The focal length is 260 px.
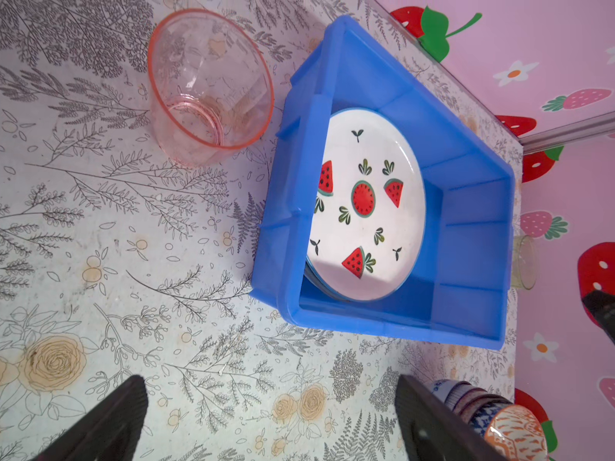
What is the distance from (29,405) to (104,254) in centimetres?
11.3

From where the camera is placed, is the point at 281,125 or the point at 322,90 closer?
the point at 322,90

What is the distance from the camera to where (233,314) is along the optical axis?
0.840 ft

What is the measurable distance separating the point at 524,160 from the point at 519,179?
117mm

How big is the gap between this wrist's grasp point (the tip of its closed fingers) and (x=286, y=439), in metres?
0.257

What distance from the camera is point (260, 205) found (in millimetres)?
282

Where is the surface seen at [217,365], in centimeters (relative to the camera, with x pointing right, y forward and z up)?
(-9.0, 24.3, -12.6)

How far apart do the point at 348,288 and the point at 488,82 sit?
22.22 inches

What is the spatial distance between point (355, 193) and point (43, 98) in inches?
11.71

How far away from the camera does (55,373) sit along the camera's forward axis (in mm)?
168

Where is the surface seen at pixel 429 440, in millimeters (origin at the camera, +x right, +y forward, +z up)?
(35, 78, -57)

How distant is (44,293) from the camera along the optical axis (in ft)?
0.548

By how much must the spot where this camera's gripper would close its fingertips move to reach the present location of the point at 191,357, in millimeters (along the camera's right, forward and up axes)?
(-97, 138, -58)

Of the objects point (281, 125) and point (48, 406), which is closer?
point (48, 406)

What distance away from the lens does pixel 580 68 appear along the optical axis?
566 millimetres

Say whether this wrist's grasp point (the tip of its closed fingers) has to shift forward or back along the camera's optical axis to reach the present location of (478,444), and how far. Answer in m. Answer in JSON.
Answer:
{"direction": "back", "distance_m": 0.024}

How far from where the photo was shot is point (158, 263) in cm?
21.6

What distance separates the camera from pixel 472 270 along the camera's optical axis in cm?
43.2

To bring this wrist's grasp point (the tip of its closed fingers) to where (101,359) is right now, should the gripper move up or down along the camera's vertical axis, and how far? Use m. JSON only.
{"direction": "down", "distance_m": 0.043}

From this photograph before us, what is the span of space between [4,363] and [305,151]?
260mm

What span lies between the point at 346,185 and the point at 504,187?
27.4 cm

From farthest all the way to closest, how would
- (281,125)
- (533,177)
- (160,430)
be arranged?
(533,177) > (281,125) > (160,430)

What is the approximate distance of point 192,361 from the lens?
0.228m

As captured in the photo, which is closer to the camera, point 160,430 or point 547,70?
point 160,430

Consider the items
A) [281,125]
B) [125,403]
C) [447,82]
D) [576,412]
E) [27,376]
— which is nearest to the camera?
[125,403]

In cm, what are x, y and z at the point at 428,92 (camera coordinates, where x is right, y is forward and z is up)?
(12.6, 30.3, 13.7)

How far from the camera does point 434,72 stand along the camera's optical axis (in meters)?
0.508
